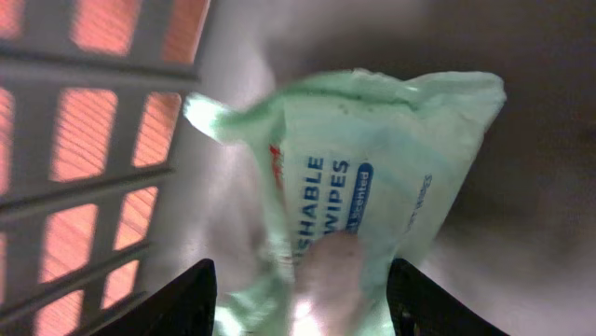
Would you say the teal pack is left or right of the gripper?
right
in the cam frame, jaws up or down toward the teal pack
up
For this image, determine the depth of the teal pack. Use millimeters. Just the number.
68
